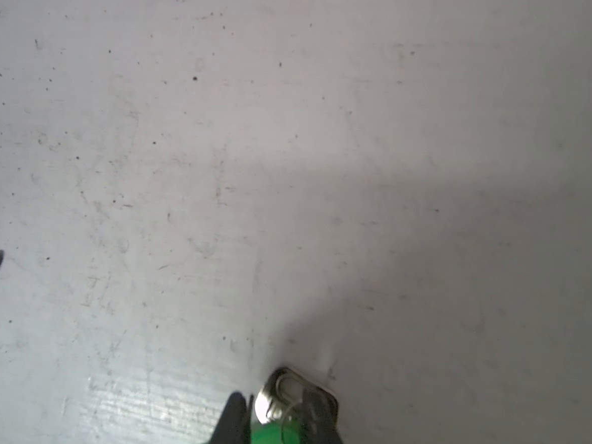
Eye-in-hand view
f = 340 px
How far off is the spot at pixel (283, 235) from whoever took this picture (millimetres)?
109 millimetres.
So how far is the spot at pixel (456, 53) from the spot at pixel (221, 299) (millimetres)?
102 millimetres.
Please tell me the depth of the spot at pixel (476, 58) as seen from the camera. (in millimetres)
104 millimetres.
